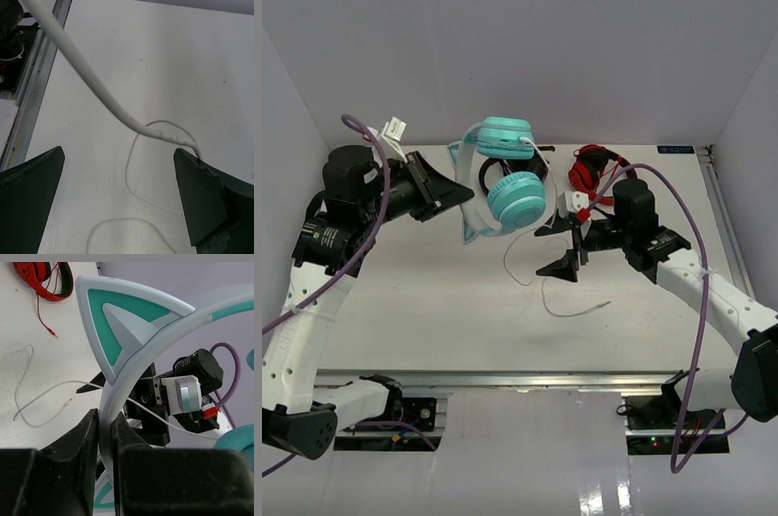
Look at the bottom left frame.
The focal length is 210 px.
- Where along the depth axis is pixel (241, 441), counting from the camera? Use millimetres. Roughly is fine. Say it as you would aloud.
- one hundred eighty-seven millimetres
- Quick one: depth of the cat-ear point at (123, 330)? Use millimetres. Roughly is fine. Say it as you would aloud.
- one hundred one millimetres
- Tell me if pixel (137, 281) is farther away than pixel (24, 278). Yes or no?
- yes
